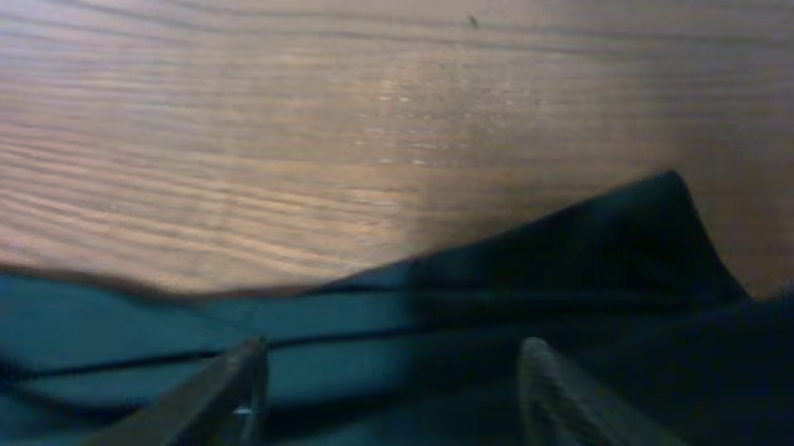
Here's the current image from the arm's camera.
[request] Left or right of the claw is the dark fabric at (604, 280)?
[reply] Right.
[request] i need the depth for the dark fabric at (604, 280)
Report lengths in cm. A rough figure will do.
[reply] 15 cm.
